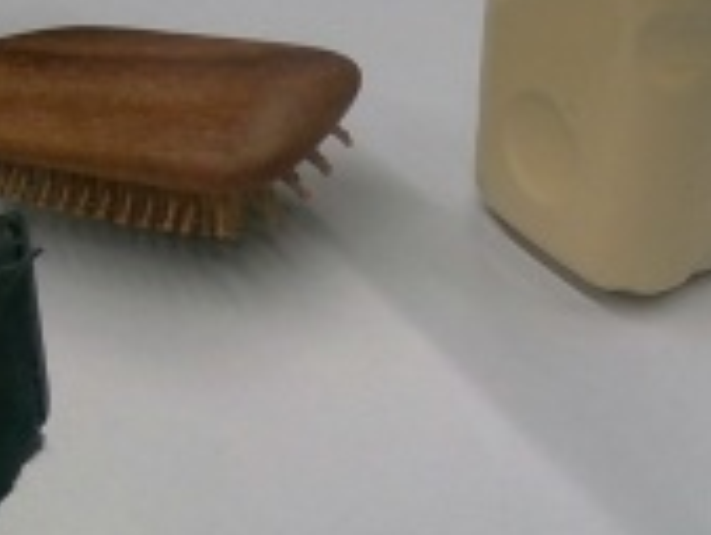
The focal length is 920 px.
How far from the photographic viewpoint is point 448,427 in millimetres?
233

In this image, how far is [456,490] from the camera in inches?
8.55

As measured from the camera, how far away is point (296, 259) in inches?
11.41

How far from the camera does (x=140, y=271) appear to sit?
28.6 cm

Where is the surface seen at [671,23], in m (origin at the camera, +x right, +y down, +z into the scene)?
(0.075, -0.058, 0.210)

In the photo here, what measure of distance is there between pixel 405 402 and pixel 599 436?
1.94 inches

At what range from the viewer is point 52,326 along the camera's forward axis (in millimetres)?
267

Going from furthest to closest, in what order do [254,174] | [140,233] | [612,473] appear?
[140,233] → [254,174] → [612,473]

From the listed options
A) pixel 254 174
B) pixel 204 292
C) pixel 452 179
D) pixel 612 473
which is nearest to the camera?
pixel 612 473

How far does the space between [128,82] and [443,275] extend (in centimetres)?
11.1

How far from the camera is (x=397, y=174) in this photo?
328 mm

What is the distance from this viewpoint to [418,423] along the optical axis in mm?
234

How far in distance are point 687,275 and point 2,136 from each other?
207 mm

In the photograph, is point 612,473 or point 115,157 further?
point 115,157

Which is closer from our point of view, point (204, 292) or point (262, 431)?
point (262, 431)

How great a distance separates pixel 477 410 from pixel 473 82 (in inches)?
7.42

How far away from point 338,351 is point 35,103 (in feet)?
0.387

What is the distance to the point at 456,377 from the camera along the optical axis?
24.7cm

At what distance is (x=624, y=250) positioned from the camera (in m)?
0.252

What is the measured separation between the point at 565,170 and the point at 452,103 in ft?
0.410

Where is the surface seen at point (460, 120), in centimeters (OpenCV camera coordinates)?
(4.2, -5.9, 35.9)

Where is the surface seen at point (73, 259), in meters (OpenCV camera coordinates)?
(-0.088, -0.003, 0.291)
